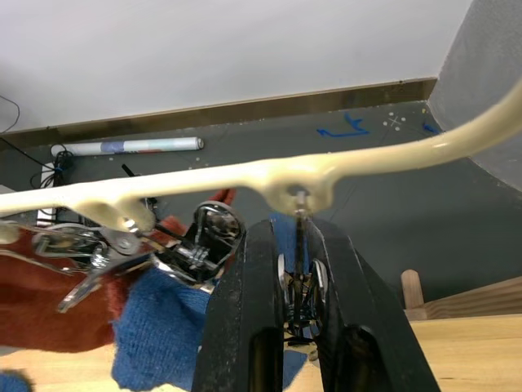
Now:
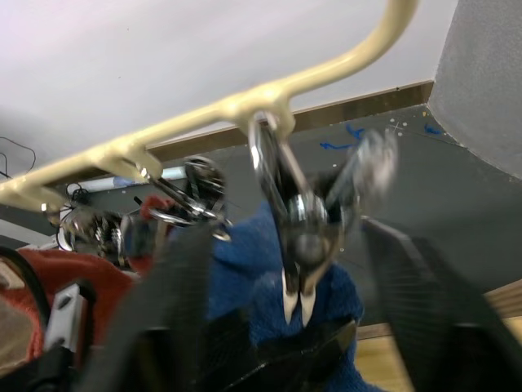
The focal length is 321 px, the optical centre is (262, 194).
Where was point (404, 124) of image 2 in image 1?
[403, 119]
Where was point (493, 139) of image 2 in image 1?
hidden
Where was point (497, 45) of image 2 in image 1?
[507, 47]
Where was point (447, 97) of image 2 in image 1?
[449, 96]
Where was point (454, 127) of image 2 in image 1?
[452, 127]
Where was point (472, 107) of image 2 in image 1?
[473, 108]
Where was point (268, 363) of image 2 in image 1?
moved
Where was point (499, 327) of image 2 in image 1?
on the gripper
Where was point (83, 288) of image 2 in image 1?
moved
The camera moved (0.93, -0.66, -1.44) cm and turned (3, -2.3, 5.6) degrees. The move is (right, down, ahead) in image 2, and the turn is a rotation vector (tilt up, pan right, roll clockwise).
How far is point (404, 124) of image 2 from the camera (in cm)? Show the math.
Match in image 1: (403, 119)
Lens distortion: small
Without the rotation = (403, 119) rotated by (-3, 2.3, -5.6) degrees = (410, 121)
Shift in x = 410 - 404 = 6 px, too small to triangulate
Depth by eye ≈ 99.6 cm
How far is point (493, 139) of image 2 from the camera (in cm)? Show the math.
Match in image 1: hidden, so can't triangulate
Depth by eye ≈ 82.3 cm
